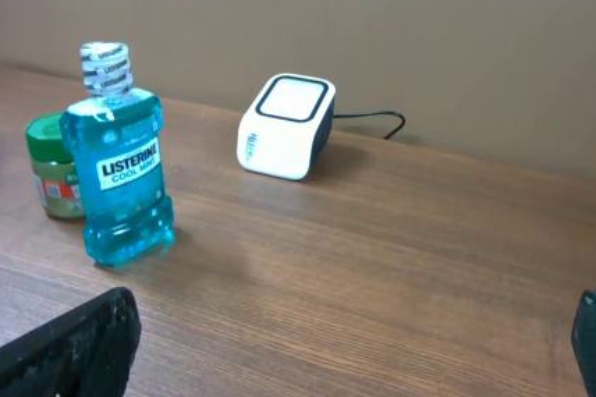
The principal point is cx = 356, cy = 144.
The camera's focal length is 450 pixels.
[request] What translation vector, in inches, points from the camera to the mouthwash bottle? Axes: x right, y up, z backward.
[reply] (-6.9, 0.6, -12.8)
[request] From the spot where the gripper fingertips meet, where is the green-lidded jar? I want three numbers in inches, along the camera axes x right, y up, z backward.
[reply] (-10.3, 0.8, -11.4)
